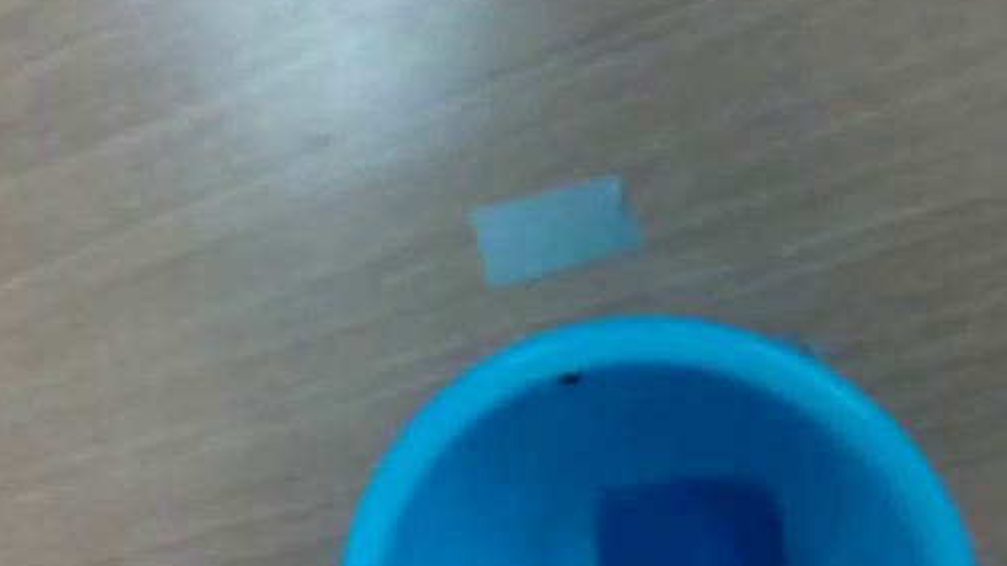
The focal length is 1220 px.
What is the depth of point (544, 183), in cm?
26.4
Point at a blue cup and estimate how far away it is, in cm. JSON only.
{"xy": [466, 520], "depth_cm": 24.9}
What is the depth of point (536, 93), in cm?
26.3
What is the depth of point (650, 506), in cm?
26.0
